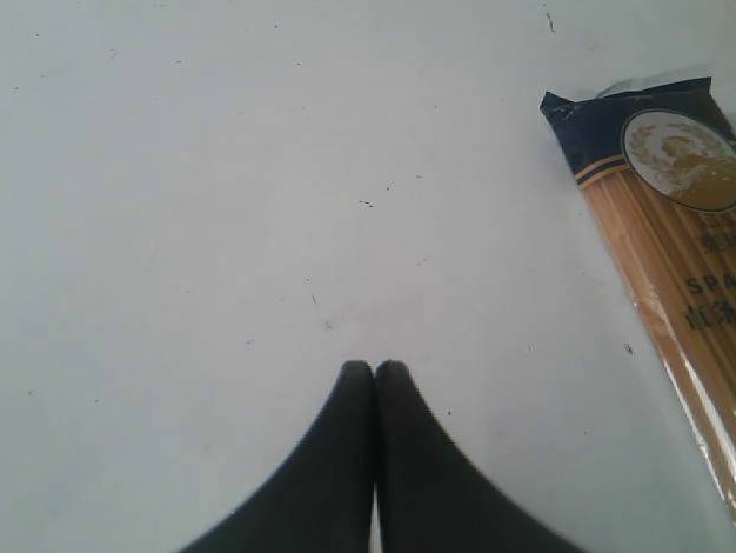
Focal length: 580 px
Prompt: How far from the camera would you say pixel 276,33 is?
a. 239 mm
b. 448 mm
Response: b

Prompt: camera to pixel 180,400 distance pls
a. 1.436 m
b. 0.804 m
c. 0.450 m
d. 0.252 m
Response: d

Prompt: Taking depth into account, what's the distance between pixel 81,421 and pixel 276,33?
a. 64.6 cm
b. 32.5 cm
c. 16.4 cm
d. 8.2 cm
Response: b

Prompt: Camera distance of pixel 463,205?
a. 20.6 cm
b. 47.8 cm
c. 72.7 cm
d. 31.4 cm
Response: d

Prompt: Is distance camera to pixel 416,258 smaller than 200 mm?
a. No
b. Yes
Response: a

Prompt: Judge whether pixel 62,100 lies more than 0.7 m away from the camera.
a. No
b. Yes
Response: a

